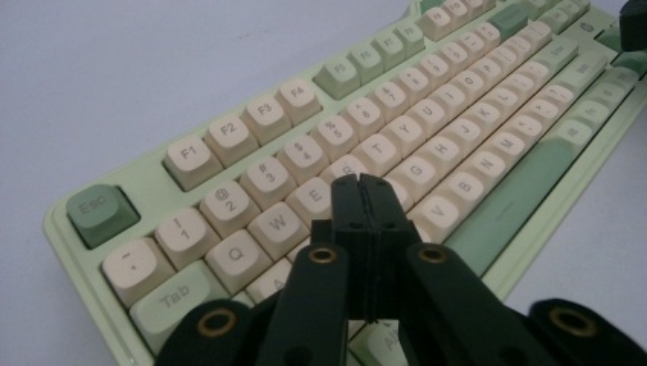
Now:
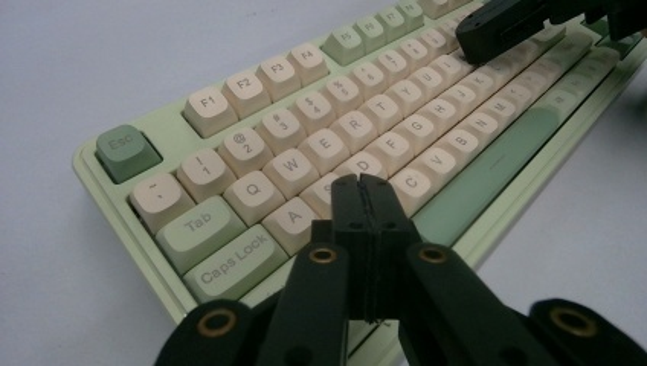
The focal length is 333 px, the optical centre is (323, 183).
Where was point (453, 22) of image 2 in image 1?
[456, 44]
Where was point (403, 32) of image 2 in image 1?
[403, 58]
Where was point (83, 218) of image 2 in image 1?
[60, 276]
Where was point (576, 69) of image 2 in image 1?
[589, 94]
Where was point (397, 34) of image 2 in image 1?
[396, 60]
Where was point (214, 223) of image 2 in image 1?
[192, 297]
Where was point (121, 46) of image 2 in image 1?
[107, 76]
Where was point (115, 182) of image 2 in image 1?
[87, 247]
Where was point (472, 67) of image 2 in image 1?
[476, 97]
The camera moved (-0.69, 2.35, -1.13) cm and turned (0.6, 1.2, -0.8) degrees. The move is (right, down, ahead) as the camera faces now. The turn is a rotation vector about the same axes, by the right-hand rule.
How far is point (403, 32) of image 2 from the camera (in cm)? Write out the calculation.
Match in image 1: (403, 58)
Lens distortion: small
With the camera's turn undone = (403, 58) rotated by (-0.6, -1.2, 0.8) degrees = (397, 64)
Shift in y = 64 − 32 = 32 px
Pixels from centre = 64 − 183 = -119 px
Depth = (focal length × move down − pixels from centre × move ahead) / shift = (333 × 2.35 − (-119) × (-1.13)) / 32 = (782.55 − 134.47) / 32 = 648.08 / 32 = 20.3 cm
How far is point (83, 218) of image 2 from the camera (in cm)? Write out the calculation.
Match in image 1: (60, 276)
Lens distortion: small
With the camera's turn undone = (60, 276) rotated by (-0.6, -1.2, 0.8) degrees = (46, 278)
Shift in y = 278 − 218 = 60 px
Pixels from centre = 278 − 183 = 95 px
Depth = (focal length × move down − pixels from centre × move ahead) / shift = (333 × 2.35 − 95 × (-1.13)) / 60 = (782.55 − (-107.35)) / 60 = 889.9 / 60 = 14.8 cm
